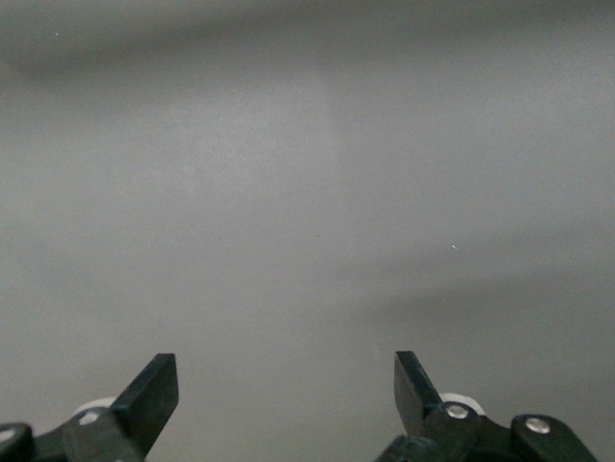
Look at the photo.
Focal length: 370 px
- Compared with the spot at pixel (73, 262), is the spot at pixel (52, 444) closer to the camera? (yes/no)
- yes
- Between the spot at pixel (85, 437) and the spot at pixel (307, 408), which is further from where the shot was taken?
- the spot at pixel (307, 408)
- Compute the norm of the vector from the spot at pixel (296, 193) to the spot at pixel (91, 282).
- 33.6 cm
- How far is the spot at pixel (51, 188) from me, looking through this camera?
- 53.9 cm
- Now find how far the spot at pixel (73, 262) is from the spot at pixel (85, 437).
- 54.0 cm
- How far away does the spot at pixel (296, 193) sit from the point where this was shot?
- 52.4 cm
- From the camera, how far is the spot at pixel (91, 282)?
- 55.5 cm
